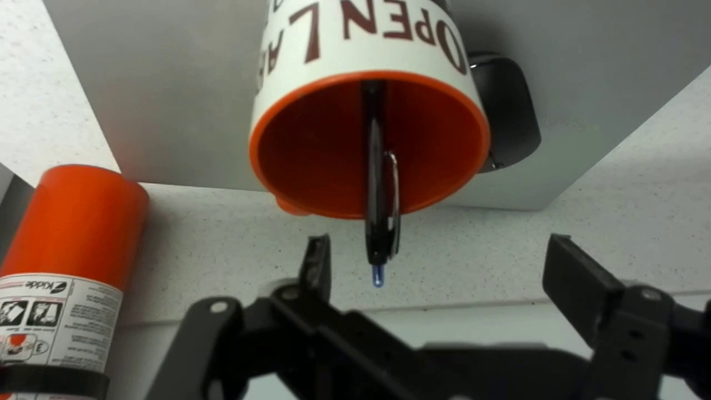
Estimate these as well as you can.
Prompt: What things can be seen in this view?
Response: A white mug with an orange-red inside, a dark pen in the mug, a red Kidde cylinder with a label, a black rounded object, a grey panel, a speckled pale surface and the black gripper.

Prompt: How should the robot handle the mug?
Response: Grip it gently but firmly and keep it steady so that what is inside does not fall out.

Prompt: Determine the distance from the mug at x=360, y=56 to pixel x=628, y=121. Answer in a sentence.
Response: The distance of the mug at x=360, y=56 from pixel x=628, y=121 is about 25 centimeters.

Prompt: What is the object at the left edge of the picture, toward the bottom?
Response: A red Kidde fire extinguisher

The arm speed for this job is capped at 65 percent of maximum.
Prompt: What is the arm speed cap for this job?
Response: 65 percent of maximum

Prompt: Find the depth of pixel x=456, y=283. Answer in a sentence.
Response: The distance from the camera to pixel x=456, y=283 is 35 centimeters.

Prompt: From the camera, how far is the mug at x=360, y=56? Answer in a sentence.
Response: In this image, the depth of the mug at x=360, y=56 is roughly 11 centimeters.

